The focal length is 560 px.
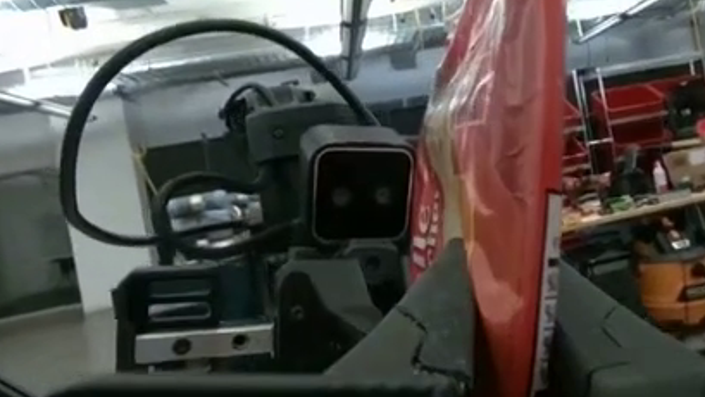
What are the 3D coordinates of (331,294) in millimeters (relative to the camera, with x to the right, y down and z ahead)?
(-6, 33, 197)

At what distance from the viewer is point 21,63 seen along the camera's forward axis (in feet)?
15.870

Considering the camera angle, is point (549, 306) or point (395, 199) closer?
point (549, 306)

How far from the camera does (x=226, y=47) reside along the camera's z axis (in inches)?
193.06

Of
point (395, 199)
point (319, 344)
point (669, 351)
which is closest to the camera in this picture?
point (669, 351)

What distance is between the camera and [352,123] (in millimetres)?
305

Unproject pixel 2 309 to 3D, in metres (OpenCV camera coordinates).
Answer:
(-2.831, 0.896, 5.027)

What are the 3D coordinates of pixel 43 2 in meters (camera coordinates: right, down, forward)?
(-2.122, -1.369, 4.086)

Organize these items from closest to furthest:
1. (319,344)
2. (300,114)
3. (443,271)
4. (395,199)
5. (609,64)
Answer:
1. (443,271)
2. (319,344)
3. (395,199)
4. (300,114)
5. (609,64)

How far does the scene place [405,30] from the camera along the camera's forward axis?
4650mm

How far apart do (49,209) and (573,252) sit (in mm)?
4386

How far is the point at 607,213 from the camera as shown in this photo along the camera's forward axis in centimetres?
301.1

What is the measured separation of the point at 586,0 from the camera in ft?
14.851

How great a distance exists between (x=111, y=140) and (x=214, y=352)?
5.312 m

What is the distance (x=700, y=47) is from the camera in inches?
177.50

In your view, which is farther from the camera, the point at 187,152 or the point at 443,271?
the point at 187,152

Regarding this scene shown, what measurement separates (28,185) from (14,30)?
1.345m

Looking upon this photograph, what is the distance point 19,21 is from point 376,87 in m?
2.711

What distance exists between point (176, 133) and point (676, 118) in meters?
4.080

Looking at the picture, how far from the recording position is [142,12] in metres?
4.400

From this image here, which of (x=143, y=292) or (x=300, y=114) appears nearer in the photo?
(x=143, y=292)

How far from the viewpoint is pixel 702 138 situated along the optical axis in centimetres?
328.2

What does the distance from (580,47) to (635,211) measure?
7.509ft
